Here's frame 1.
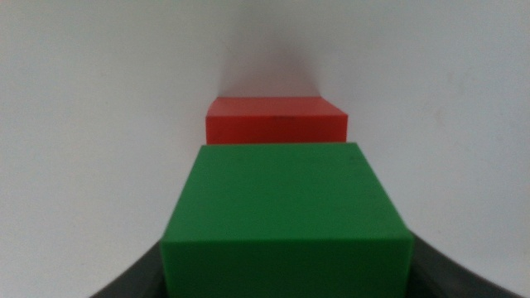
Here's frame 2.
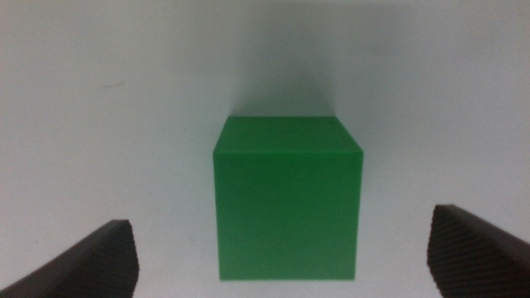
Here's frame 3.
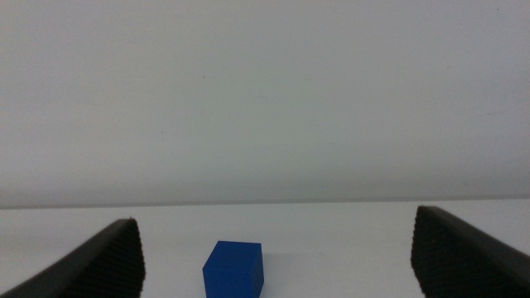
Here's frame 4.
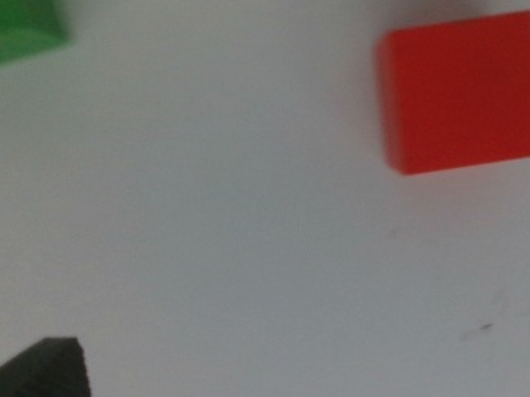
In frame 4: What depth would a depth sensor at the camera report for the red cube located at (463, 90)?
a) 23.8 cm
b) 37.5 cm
a
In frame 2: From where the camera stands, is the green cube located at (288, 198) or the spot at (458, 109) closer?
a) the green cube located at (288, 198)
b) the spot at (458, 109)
a
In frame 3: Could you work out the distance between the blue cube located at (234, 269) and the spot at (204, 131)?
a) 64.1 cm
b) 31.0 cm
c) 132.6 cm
b
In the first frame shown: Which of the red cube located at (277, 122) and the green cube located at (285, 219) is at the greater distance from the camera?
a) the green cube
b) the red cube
b
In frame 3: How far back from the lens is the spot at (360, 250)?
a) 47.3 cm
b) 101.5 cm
a
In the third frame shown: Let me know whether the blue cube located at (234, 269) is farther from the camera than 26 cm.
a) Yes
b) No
a
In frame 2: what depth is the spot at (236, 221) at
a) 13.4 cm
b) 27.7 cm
a
